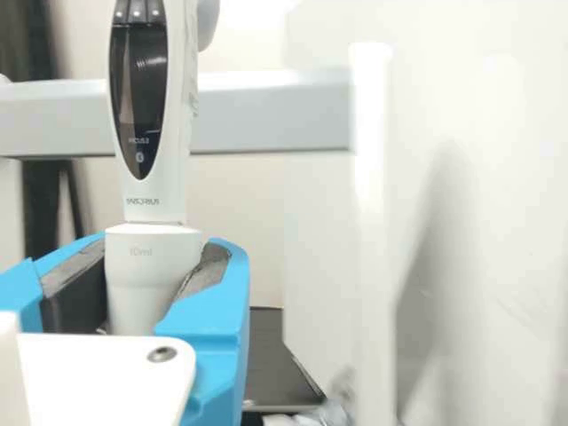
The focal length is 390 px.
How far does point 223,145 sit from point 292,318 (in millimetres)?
346

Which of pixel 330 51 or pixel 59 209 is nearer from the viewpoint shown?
pixel 330 51

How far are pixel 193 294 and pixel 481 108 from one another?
0.216m

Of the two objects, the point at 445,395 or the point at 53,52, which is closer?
the point at 445,395

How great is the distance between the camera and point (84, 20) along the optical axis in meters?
1.095

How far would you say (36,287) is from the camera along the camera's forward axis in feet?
0.302

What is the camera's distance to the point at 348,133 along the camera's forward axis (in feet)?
0.757

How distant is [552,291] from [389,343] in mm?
92

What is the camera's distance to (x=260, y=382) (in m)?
0.579

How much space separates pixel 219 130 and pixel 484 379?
0.781 feet

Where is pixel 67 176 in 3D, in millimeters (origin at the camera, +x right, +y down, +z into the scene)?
(-649, -108, 1155)

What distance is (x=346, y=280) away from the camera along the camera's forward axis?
382mm

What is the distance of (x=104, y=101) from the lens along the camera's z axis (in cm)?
26.5

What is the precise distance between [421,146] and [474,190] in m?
0.054

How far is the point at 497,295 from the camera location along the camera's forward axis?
0.242 metres

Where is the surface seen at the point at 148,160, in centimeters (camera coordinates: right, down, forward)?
(-3.9, -1.5, 10.9)

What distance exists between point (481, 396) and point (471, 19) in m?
0.242

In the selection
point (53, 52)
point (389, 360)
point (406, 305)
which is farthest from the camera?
point (53, 52)

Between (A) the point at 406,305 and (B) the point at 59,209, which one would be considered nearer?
(A) the point at 406,305

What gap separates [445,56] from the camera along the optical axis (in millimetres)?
256

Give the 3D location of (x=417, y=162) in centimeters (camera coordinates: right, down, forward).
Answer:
(9.7, -3.7, 28.9)

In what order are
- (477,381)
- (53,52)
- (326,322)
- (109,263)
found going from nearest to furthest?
1. (109,263)
2. (477,381)
3. (326,322)
4. (53,52)

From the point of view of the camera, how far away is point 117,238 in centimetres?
10.8
